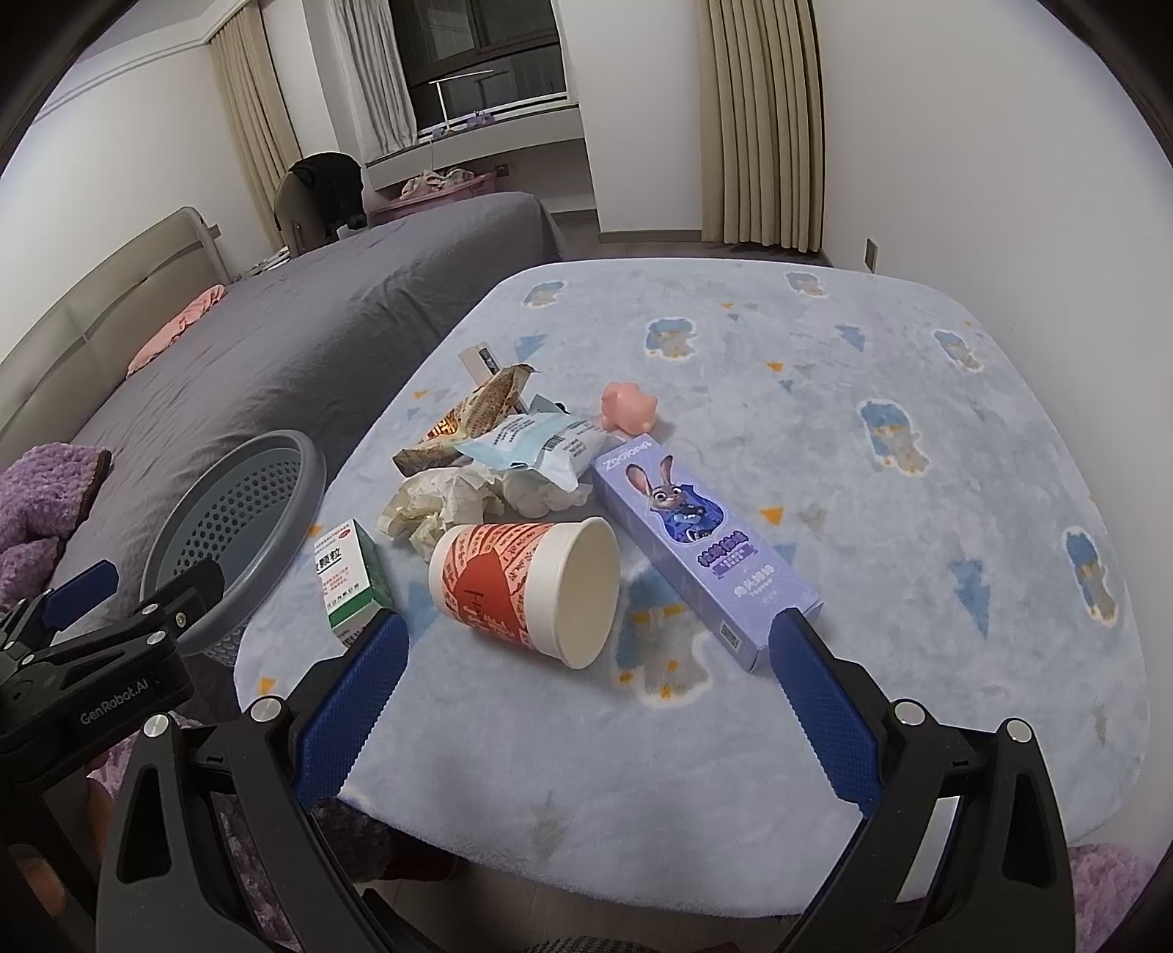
[request] Am I right that the cup is wider than 3.7 in? Answer yes or no.
[reply] No
[request] Length of the cup (longest side) (inches)? Leave out the unit.
[reply] 3.7
[request] which of the cup and the purple carton does the camera see from farther away
[reply] purple carton
[request] What's the 3D distance the cup at pixel 539,587 to the purple carton at pixel 715,561 (inches)? Leave out the unit.
[reply] 3.5
